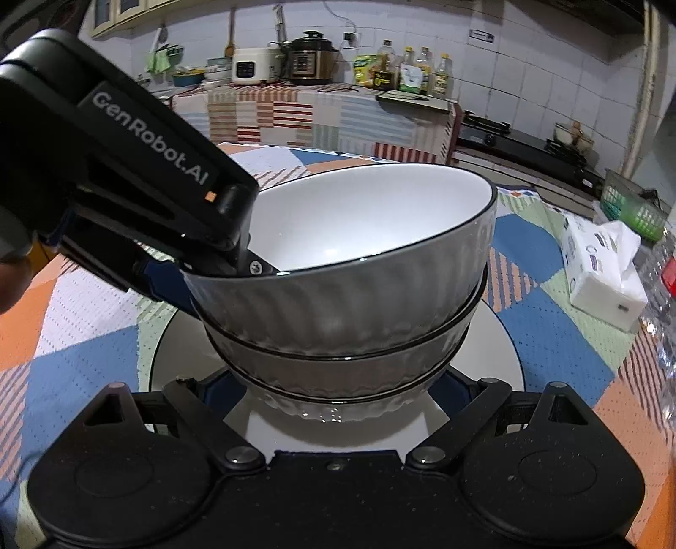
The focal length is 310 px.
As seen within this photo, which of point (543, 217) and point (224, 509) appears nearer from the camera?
point (224, 509)

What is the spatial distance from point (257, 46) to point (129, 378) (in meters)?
1.810

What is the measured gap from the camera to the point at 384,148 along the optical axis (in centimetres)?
113.4

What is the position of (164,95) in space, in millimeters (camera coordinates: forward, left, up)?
(1285, 919, 1086)

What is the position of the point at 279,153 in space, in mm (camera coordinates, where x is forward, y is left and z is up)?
(530, 99, 258)

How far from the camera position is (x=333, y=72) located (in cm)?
128.1

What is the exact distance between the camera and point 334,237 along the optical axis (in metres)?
0.163

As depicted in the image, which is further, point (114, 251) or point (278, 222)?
point (278, 222)

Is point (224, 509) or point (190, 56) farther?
point (190, 56)

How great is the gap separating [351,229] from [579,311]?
28.4 cm

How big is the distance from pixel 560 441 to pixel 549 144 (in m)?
1.536

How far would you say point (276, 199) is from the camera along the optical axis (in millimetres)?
155

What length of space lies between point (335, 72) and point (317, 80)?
0.169 m

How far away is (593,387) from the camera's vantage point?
0.665 feet

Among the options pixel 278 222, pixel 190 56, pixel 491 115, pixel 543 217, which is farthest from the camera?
pixel 190 56

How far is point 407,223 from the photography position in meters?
0.149

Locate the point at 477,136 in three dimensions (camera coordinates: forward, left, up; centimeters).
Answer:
(104.7, -56.0, 62.7)

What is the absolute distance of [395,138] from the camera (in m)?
1.093

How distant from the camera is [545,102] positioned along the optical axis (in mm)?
1057

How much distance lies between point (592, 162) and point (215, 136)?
5.881 feet

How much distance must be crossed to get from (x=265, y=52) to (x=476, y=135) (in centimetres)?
102.8

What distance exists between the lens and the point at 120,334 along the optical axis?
0.752 ft

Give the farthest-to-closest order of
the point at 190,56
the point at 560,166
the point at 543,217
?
the point at 190,56, the point at 560,166, the point at 543,217
